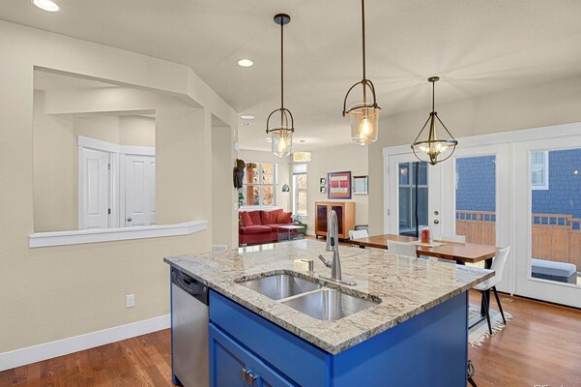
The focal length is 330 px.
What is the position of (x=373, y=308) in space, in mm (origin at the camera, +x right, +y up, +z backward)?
(338, -467, -1350)

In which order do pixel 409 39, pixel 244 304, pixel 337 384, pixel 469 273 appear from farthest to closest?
pixel 409 39 > pixel 469 273 > pixel 244 304 > pixel 337 384

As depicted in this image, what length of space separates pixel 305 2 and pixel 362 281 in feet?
6.24

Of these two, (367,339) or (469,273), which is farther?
(469,273)

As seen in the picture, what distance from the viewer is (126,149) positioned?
503cm

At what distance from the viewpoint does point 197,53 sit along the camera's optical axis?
3.12 m

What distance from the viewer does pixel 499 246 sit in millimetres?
4523

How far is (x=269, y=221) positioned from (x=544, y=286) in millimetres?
6356

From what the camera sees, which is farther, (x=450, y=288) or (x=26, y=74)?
(x=26, y=74)

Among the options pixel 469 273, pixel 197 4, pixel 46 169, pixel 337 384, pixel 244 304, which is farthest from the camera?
pixel 46 169

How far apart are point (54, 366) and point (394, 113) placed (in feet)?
17.9

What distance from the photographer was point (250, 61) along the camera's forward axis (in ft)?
11.0

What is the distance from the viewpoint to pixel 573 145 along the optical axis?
155 inches

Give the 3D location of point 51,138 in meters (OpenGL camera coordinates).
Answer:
(-2.96, 0.68, -4.05)

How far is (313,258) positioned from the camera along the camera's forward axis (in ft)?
7.65

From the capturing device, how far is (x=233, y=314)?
5.29ft

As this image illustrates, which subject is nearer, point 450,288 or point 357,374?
point 357,374

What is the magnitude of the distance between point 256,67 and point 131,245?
2.20m

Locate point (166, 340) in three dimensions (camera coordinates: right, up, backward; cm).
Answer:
(-115, -136, -305)

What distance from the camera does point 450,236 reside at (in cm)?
430

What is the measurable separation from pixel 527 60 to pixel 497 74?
1.35 feet

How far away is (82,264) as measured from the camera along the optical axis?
2836 millimetres

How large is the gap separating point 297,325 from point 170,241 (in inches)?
98.0
